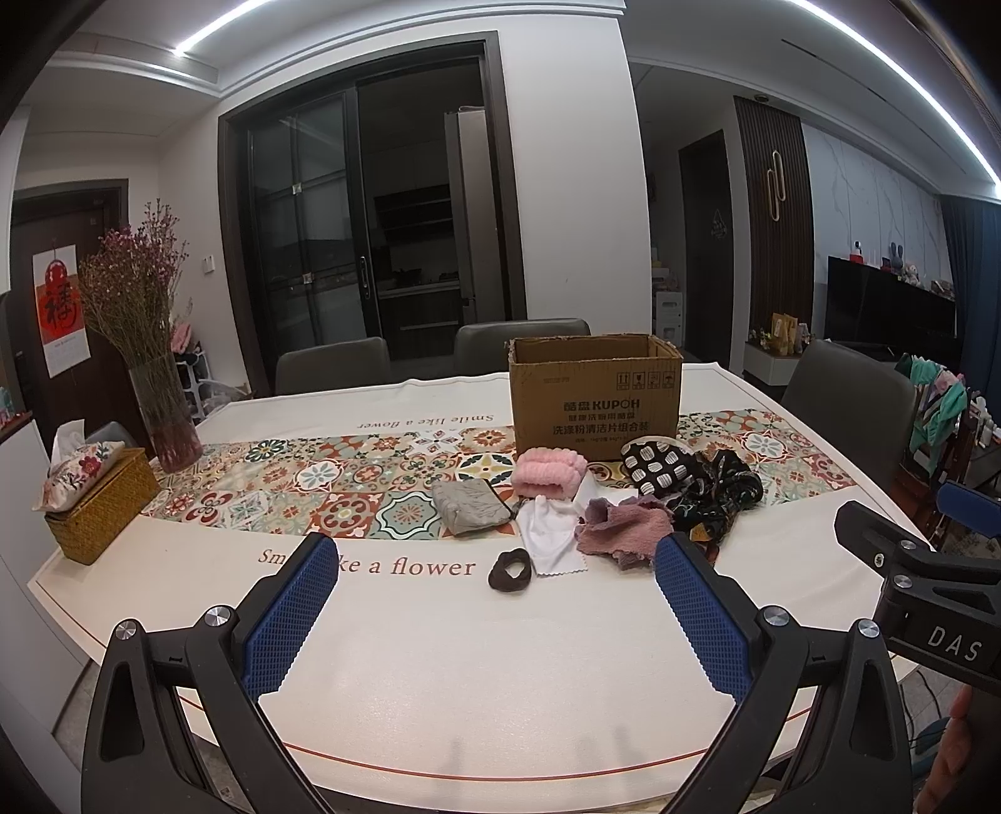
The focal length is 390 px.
Relative to the camera, the mauve towel at x=626, y=532 sits at a depth of 14.3 inches.
Looking at the black scrunchie and the grey cloth at x=470, y=504, what sits nearer the lens is the black scrunchie.
Between the white cloth at x=550, y=538 and the open cardboard box, the greater distance from the camera belongs to the open cardboard box.
Relative to the camera, the table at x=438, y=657 sits at a depth of 11.1 inches.
The object referred to as the pink rolled towel at x=548, y=472 is roughly 3.4 inches long.
